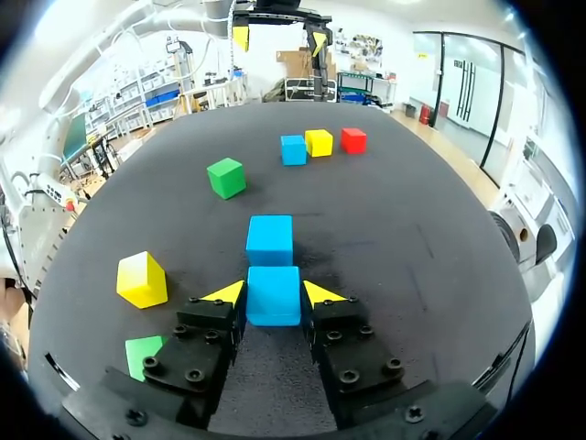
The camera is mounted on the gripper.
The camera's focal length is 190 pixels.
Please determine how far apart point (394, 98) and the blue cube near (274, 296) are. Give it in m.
Approximately 5.028 metres
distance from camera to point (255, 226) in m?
Approximately 0.134 metres
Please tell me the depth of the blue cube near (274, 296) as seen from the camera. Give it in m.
Approximately 0.095 metres
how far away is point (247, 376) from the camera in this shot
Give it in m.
Approximately 0.085 metres
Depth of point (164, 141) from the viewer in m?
Approximately 0.366 metres
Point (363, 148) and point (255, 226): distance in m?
Approximately 0.224 metres
